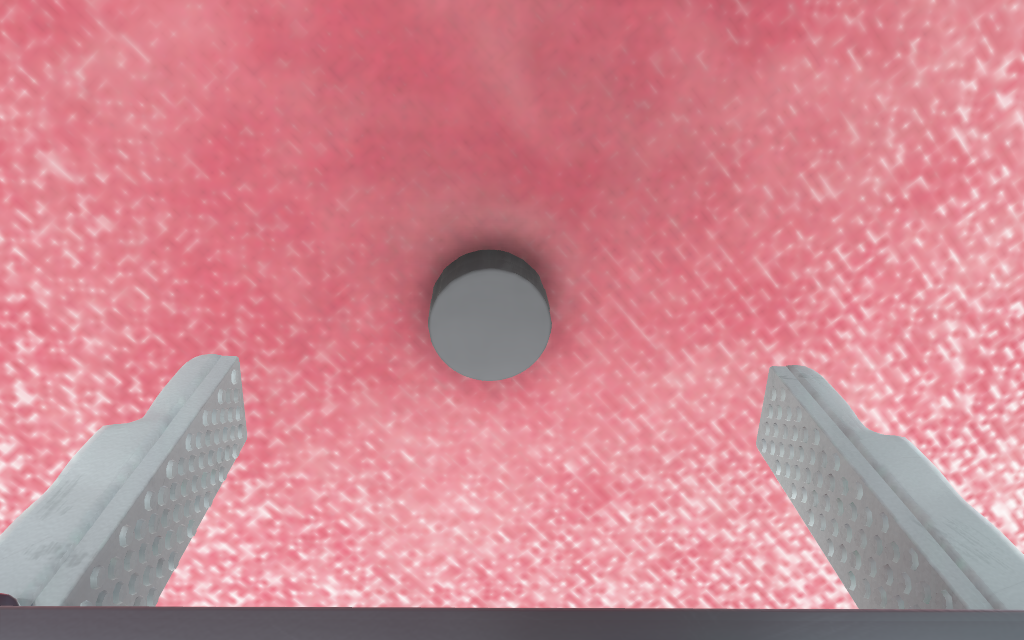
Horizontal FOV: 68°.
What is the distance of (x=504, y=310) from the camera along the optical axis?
0.233m

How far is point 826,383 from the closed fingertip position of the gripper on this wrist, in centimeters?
6.5

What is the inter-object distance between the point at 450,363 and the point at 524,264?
0.130 feet

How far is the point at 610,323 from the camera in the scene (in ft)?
0.849

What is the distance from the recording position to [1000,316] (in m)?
0.265

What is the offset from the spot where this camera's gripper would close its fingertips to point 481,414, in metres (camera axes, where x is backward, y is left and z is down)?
(-0.107, 0.010, 0.016)

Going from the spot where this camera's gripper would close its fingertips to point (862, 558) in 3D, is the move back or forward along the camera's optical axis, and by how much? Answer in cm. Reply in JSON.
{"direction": "back", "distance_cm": 4.2}

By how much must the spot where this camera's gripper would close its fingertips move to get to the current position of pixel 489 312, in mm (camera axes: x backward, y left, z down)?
(-71, 6, -20)

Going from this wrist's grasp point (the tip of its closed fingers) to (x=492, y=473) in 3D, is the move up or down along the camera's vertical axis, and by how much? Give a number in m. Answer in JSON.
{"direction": "down", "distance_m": 0.039}

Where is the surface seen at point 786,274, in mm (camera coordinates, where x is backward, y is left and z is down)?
(-255, -92, -15)

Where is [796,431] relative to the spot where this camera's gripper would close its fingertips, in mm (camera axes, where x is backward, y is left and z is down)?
(16, -56, 4)

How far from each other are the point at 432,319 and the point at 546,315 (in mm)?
35

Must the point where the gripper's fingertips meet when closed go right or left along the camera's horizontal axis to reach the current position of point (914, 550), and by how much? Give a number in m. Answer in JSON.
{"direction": "right", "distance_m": 0.058}

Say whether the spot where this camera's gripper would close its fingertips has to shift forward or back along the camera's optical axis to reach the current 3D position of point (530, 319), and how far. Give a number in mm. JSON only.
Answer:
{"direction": "forward", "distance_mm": 72}

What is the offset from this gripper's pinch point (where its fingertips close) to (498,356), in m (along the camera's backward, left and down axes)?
(-0.076, 0.003, -0.006)

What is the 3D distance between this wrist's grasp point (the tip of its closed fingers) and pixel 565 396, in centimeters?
10.8

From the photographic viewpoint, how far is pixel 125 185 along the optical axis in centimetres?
23.3

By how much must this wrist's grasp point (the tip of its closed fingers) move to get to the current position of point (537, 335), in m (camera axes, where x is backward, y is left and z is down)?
(-0.074, -0.009, -0.013)

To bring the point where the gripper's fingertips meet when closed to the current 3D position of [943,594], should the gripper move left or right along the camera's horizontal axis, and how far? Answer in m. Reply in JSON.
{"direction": "right", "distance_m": 0.058}

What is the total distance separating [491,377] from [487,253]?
40mm
